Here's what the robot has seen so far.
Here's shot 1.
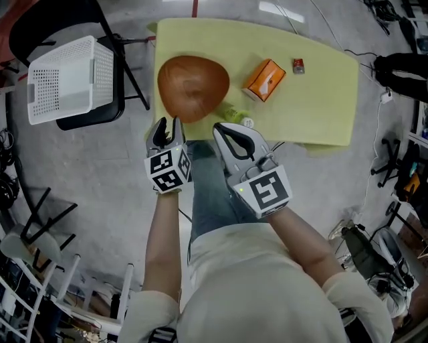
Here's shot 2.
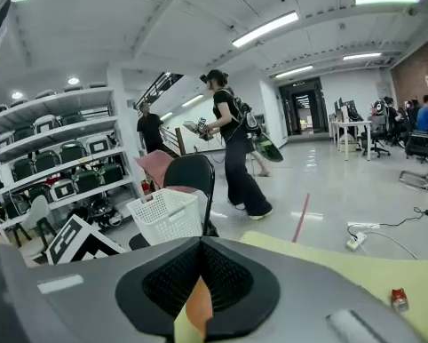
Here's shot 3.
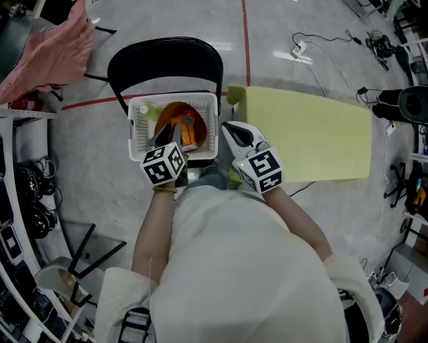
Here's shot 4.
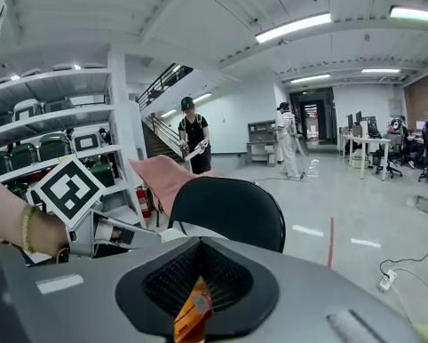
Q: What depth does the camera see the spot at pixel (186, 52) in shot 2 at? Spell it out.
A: two hundred thirty-five centimetres
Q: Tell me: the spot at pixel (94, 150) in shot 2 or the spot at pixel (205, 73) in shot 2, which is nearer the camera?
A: the spot at pixel (94, 150) in shot 2
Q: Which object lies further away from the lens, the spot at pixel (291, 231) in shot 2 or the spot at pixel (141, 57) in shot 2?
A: the spot at pixel (141, 57) in shot 2
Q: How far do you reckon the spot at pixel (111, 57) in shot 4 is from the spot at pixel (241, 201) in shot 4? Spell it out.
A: two hundred forty centimetres
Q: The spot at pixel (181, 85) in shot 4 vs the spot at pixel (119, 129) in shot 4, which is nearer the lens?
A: the spot at pixel (119, 129) in shot 4
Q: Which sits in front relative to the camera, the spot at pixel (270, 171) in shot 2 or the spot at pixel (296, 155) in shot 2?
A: the spot at pixel (270, 171) in shot 2
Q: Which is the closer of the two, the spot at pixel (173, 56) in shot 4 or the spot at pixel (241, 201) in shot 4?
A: the spot at pixel (241, 201) in shot 4
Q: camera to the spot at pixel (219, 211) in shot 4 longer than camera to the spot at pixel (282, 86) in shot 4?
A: no
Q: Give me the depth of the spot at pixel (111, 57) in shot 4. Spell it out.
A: one hundred twenty-two centimetres
